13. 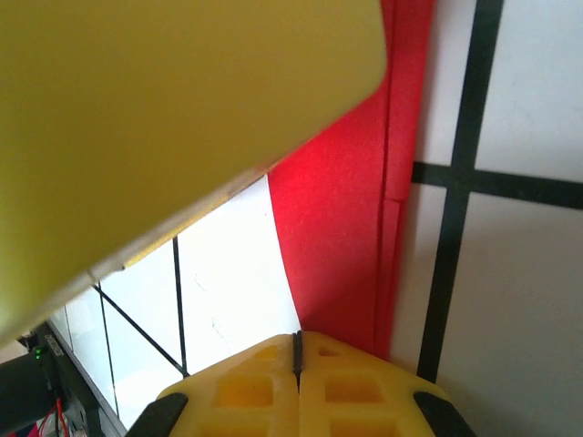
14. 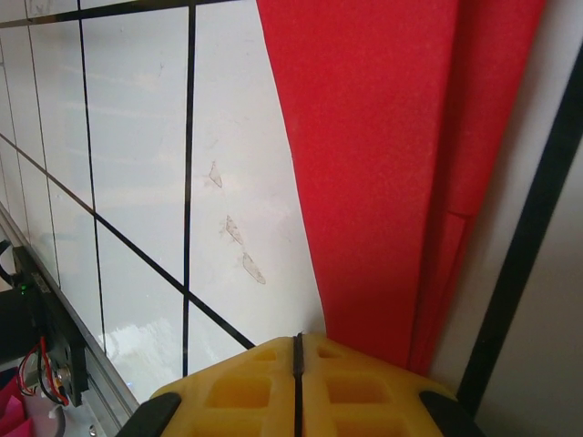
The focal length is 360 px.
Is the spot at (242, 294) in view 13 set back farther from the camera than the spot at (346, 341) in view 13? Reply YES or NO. YES
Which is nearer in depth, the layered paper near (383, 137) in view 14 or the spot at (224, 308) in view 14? The layered paper near (383, 137) in view 14.
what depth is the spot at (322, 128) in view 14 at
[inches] About 2.8 inches.
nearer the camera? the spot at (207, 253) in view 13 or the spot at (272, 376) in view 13 It looks like the spot at (272, 376) in view 13 is nearer.
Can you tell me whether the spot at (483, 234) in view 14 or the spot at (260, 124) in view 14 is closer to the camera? It looks like the spot at (483, 234) in view 14 is nearer.
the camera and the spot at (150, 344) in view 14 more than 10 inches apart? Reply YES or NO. NO
